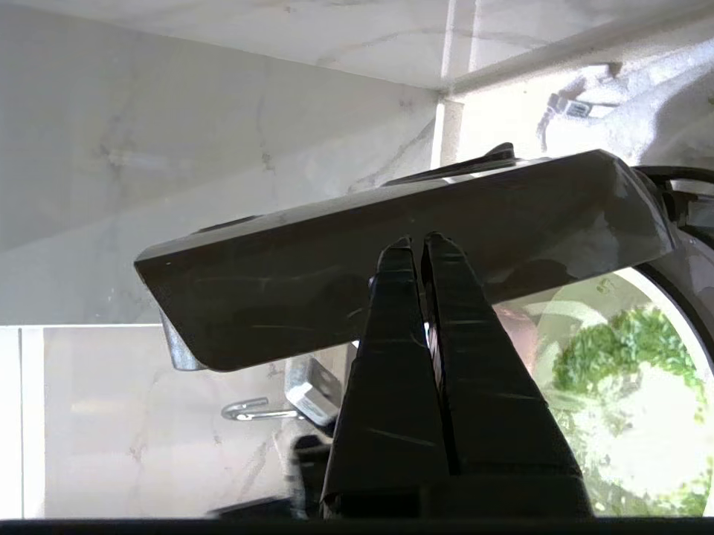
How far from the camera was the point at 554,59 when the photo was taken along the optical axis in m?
0.600

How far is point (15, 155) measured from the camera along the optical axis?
0.656 m

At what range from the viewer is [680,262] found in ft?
0.899

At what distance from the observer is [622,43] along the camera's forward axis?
50.3 centimetres

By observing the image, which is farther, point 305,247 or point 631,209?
point 631,209

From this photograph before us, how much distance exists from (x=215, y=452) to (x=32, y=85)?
3.455 ft

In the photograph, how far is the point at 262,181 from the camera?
0.766 m

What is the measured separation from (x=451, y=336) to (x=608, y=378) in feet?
1.327

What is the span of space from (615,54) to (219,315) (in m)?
0.543

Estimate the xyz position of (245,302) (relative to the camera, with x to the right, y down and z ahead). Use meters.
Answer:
(-0.036, 0.011, 0.155)

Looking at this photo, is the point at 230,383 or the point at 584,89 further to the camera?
the point at 230,383

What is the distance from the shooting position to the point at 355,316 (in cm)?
16.2

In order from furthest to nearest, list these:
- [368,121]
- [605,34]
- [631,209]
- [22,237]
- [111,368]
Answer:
[111,368] > [368,121] > [22,237] > [605,34] > [631,209]

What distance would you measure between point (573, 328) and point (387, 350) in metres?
0.405

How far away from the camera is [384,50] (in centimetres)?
67.4

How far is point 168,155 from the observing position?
2.355ft

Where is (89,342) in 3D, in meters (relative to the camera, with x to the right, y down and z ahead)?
(-0.660, 0.188, 1.231)

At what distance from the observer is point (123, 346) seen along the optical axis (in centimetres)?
126.8

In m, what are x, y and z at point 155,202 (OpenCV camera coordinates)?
(-0.293, -0.094, 0.721)

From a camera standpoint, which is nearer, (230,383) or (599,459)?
(599,459)

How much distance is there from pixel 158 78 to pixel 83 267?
0.287 m

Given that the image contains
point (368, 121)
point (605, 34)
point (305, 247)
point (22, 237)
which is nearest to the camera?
point (305, 247)

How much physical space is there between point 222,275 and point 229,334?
0.062 ft
